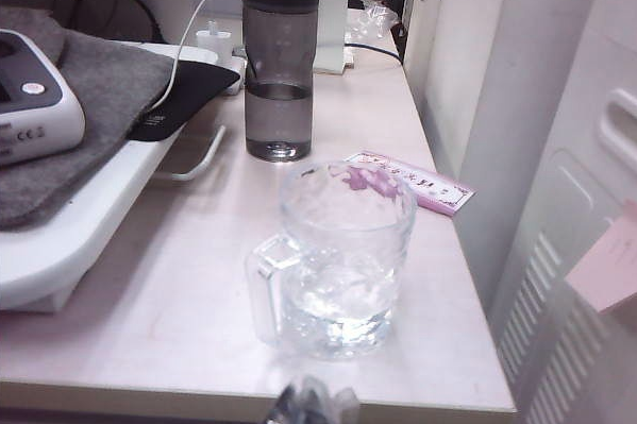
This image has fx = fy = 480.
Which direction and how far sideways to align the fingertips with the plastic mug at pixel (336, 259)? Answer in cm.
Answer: right by 0.5
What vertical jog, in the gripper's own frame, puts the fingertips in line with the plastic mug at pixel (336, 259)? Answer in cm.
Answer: down by 6.7
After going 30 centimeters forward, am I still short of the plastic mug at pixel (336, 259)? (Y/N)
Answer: N.
